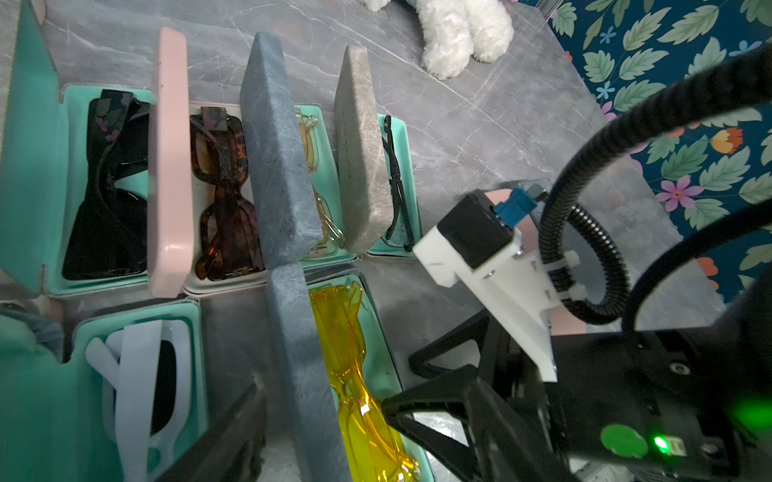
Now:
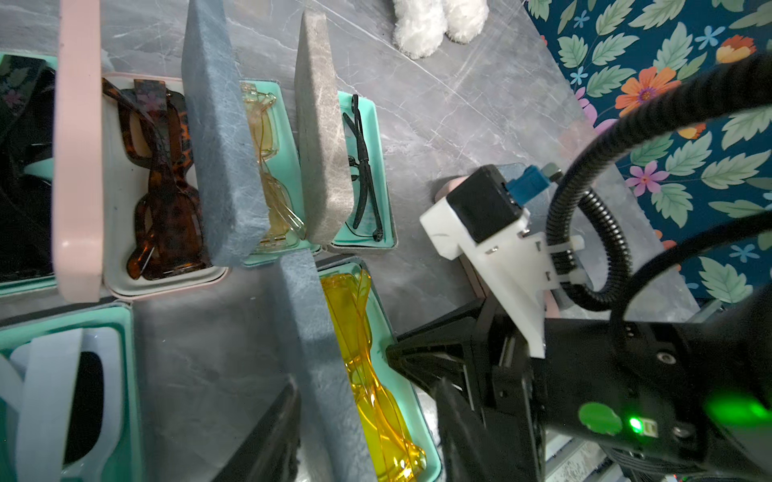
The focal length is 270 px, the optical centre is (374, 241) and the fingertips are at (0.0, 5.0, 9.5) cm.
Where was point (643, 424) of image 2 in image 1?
[669, 443]
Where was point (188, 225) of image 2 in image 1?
[245, 233]
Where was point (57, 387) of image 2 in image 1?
[143, 370]
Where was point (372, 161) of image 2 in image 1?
[404, 176]
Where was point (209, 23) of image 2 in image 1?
[271, 61]
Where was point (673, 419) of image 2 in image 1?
[699, 434]
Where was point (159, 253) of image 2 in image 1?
[222, 257]
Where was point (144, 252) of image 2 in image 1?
[209, 256]
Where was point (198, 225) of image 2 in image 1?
[251, 233]
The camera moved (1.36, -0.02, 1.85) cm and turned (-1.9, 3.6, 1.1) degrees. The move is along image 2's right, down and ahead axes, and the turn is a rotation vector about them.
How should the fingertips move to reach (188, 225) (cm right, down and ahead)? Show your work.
Match in image 1: (245, 233)
Lens distortion: small
Corrected for the turn = (245, 233) rotated by (1.9, -3.6, -1.1) degrees = (223, 226)
Shift in x = 223 - 188 = 35 px
Pixels from centre = 223 - 374 = -151 px
Depth = (focal length · move right - pixels from centre · move ahead) / shift = (270 · 1.36 - (-151) · 1.85) / 35 = (367.2 - (-279.35)) / 35 = 646.55 / 35 = 18.5 cm
Right of the camera = (x - centre x) · depth / focal length = (188 - 374) · 18.5 / 270 = -12.7 cm
Down from the camera = (y - centre y) · depth / focal length = (225 - 241) · 18.5 / 270 = -1.1 cm
From the fingertips = (right, down, depth) - fingertips = (-12.7, -1.1, 18.5) - (0.0, 5.0, 9.5) = (-12.7, -6.1, 9.0) cm
Is that point where the fingertips would close? no
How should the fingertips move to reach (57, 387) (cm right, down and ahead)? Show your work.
Match in image 1: (143, 370)
Lens distortion: small
Corrected for the turn = (143, 370) rotated by (1.9, -3.6, -1.1) degrees = (119, 371)
Shift in x = 119 - 57 = 62 px
Pixels from centre = 119 - 374 = -255 px
Depth = (focal length · move right - pixels from centre · move ahead) / shift = (270 · 1.36 - (-255) · 1.85) / 62 = (367.2 - (-471.75)) / 62 = 838.95 / 62 = 13.5 cm
Right of the camera ≈ -15.9 cm
Down from the camera ≈ 6.9 cm
From the fingertips = (right, down, depth) - fingertips = (-15.9, 6.9, 13.5) - (0.0, 5.0, 9.5) = (-15.9, 1.9, 4.0) cm
Is that point where the fingertips would close? no
